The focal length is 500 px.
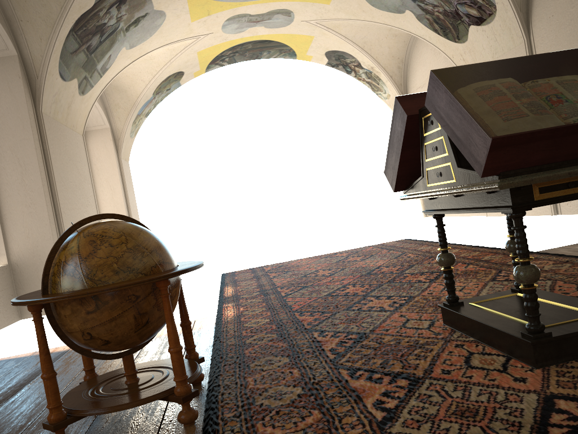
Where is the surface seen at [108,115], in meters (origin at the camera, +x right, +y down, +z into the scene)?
(-6.42, -3.95, 17.76)

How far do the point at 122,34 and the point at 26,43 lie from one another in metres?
3.07

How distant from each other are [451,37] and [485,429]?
1383cm

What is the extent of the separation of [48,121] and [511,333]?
1063 centimetres

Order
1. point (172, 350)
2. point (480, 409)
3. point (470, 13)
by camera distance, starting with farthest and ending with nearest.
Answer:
point (470, 13), point (172, 350), point (480, 409)

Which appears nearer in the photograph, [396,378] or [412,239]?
[396,378]

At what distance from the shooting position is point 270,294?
757 centimetres

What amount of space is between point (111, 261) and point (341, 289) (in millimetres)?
4264

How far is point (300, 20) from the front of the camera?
1665cm

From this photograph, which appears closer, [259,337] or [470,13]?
[259,337]

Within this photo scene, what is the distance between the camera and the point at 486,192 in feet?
10.7

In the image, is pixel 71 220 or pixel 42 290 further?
pixel 71 220

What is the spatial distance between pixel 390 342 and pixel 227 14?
13713 millimetres

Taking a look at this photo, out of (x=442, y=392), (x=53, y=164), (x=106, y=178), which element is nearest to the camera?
(x=442, y=392)

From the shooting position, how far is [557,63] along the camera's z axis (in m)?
3.24

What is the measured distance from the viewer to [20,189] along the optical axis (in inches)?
396

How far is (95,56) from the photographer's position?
1236cm

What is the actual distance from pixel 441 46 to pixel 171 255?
13728 millimetres

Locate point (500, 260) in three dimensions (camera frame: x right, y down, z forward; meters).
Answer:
(2.94, 0.47, 6.96)

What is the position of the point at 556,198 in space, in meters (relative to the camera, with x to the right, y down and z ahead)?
(1.61, -0.17, 3.01)

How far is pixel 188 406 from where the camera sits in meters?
3.19

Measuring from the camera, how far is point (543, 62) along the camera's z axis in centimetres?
326

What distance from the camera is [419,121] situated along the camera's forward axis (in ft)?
12.6
